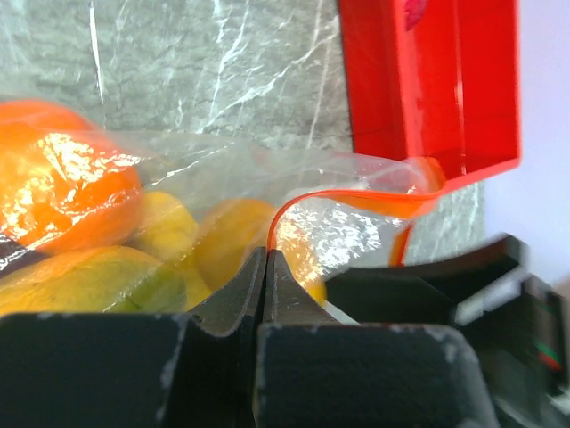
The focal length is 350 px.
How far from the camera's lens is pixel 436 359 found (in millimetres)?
31

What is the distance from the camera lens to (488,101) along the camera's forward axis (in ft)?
1.62

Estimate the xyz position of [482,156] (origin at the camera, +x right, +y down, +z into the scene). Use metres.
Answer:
(0.294, -0.088, 0.511)

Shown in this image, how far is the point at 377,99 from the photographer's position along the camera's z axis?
335 millimetres

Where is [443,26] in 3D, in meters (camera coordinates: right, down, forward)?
(0.226, -0.268, 0.487)

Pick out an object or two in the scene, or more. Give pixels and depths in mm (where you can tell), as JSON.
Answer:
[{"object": "yellow fruit", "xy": [234, 233]}, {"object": "orange-red zipper strip", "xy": [343, 194]}, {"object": "orange fruit", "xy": [61, 182], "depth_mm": 200}, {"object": "green-orange mango", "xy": [89, 277]}]

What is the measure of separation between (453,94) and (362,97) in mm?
243

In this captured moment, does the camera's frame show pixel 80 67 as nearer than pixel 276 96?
Yes

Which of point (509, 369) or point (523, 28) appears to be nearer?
point (509, 369)

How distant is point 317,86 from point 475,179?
21.6 cm

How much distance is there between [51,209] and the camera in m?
0.20

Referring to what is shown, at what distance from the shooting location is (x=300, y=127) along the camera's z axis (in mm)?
332

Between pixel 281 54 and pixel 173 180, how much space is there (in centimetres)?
16.0

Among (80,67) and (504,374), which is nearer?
(504,374)

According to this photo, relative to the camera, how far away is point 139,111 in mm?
240

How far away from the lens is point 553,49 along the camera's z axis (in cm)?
54.7

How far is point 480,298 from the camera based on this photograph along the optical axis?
17.4cm

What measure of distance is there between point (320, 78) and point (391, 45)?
0.07m
